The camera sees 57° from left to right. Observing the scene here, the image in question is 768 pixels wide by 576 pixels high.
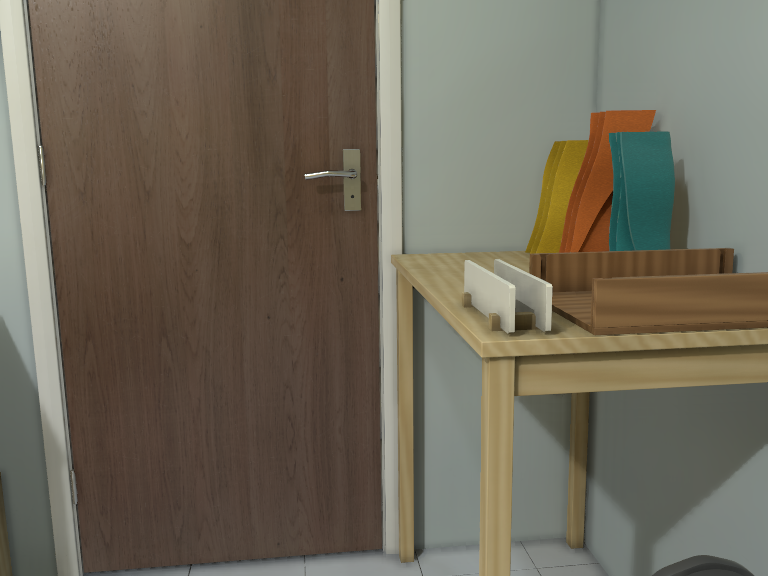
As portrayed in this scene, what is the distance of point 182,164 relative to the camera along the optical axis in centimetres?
167.4

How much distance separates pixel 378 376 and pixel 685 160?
89.5cm

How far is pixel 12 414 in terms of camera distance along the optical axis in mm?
1725

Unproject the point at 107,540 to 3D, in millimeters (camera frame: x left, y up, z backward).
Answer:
(715, -653, -1814)

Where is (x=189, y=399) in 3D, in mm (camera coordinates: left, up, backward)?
(492, -282, -1776)

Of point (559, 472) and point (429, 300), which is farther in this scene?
point (559, 472)

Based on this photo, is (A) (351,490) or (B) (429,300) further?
(A) (351,490)

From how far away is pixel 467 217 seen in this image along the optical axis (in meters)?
1.781

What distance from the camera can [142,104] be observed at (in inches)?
64.52

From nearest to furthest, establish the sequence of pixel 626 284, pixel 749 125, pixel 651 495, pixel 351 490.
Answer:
1. pixel 626 284
2. pixel 749 125
3. pixel 651 495
4. pixel 351 490

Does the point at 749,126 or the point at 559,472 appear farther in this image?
the point at 559,472

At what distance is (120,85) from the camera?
1626mm

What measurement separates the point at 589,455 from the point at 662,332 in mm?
1041

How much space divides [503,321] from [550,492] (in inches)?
45.96

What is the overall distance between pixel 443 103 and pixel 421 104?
55mm

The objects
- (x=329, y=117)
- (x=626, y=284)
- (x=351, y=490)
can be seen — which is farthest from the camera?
(x=351, y=490)

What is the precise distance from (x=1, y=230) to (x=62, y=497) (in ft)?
2.223

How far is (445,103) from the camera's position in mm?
1724

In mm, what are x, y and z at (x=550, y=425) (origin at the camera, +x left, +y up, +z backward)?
(-453, -375, -1912)

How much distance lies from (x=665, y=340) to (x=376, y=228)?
3.073ft

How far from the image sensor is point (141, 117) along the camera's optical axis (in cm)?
164.4

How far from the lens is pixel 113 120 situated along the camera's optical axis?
5.371 ft

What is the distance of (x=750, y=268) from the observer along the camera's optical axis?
119.1cm
